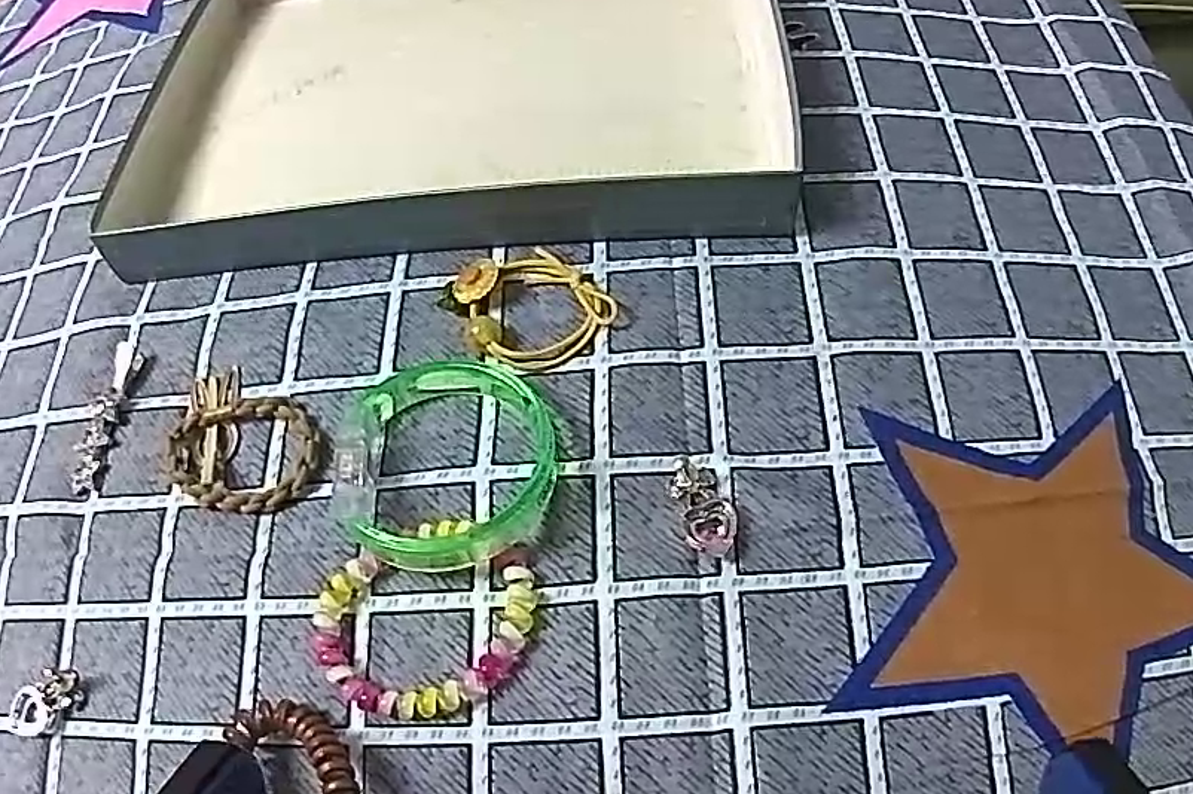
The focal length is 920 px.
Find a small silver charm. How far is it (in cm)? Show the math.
Pixel: (710, 518)
Edges: (696, 465), (716, 559)
Size in pixels = sqrt((716 - 696)**2 + (559 - 465)**2) = 96 px
Actual size ~ 3.2 cm
Depth = focal length * actual size / size in pixels = 920 * 3.2 / 96 = 30.7 cm
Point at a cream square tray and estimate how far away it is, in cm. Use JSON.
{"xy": [561, 75], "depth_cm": 38.4}
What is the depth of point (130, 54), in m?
0.427
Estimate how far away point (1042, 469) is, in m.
0.297
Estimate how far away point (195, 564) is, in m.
0.288
